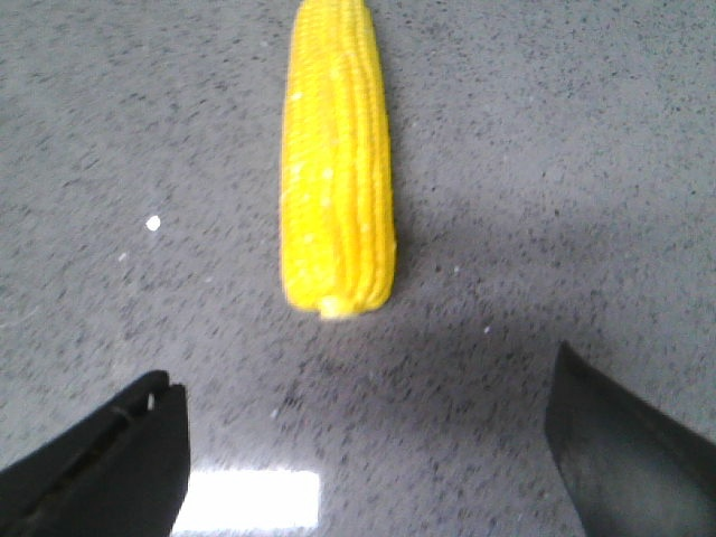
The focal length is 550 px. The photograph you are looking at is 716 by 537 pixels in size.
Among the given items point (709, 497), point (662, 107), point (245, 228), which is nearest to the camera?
point (709, 497)

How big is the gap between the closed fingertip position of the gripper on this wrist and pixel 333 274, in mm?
115

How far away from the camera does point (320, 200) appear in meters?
0.233

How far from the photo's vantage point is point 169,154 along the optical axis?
0.287m

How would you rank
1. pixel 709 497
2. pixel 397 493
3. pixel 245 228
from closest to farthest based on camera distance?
1. pixel 709 497
2. pixel 397 493
3. pixel 245 228

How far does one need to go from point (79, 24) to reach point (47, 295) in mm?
151

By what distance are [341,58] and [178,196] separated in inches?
4.20

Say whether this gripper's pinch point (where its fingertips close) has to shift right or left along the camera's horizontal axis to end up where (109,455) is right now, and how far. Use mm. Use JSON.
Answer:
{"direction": "left", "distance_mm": 41}

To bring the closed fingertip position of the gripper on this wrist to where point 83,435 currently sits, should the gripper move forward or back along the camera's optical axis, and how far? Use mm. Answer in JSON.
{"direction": "back", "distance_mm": 30}

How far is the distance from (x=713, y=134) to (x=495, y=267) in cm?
14.1

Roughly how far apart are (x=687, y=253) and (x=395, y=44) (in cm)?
18.8

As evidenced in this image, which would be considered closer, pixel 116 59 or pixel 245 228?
pixel 245 228

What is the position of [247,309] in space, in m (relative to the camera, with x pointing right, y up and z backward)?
(-0.052, -0.026, -0.269)

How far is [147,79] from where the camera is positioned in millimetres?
297

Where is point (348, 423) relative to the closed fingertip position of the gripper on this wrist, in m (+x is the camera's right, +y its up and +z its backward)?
(-0.006, -0.046, -0.141)

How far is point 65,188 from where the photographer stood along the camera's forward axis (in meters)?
0.281

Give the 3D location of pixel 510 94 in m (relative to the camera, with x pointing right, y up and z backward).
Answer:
(0.085, 0.087, -0.300)

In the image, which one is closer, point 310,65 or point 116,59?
point 310,65

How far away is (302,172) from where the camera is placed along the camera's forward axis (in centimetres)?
23.9

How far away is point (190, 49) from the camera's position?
30.2 cm

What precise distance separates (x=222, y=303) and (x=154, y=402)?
17.1cm

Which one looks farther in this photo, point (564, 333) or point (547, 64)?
point (547, 64)

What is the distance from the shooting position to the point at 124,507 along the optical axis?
9.0 cm

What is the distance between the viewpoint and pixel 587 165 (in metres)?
0.291

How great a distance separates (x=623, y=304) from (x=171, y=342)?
221 mm

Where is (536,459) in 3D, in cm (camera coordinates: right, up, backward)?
(8.4, -9.4, -25.6)

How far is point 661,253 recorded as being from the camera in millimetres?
280
